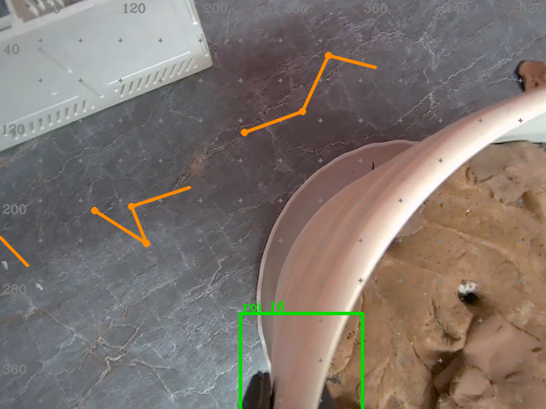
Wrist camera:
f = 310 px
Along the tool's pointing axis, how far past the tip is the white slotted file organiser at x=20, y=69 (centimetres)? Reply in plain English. The axial distance from the jaws to the white slotted file organiser at x=20, y=69 is 12.1 centimetres.
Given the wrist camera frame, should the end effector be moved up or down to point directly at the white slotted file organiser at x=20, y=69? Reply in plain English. Per the wrist feed, pointing the jaws at the white slotted file organiser at x=20, y=69 needs a move up.
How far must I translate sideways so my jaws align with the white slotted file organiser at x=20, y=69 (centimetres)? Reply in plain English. Seen from the wrist camera, the white slotted file organiser at x=20, y=69 is offset from the fingertips by 14.7 centimetres to the left.
